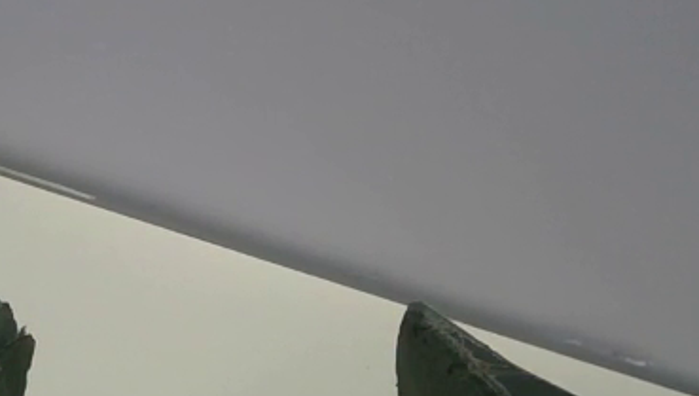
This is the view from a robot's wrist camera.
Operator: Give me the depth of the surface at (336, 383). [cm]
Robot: 63.7 cm
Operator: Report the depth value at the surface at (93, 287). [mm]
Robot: 616 mm
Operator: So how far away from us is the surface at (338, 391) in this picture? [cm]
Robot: 63.1 cm
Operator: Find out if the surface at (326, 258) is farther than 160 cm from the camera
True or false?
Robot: False
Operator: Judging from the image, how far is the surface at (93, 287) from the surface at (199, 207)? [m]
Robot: 0.120 m
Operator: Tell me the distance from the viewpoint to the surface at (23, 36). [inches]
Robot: 23.3 in
